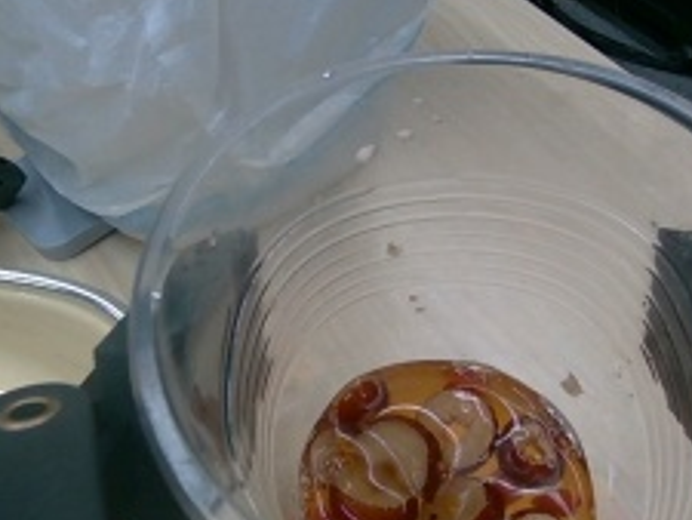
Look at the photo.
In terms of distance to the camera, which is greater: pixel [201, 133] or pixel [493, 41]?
It would be pixel [493, 41].
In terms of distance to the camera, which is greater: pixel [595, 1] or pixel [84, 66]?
It would be pixel [595, 1].
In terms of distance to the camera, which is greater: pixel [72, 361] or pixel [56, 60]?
It would be pixel [56, 60].
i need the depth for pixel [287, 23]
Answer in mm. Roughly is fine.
Estimated at 240 mm.
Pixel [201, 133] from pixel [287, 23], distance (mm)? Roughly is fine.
Estimated: 53 mm.
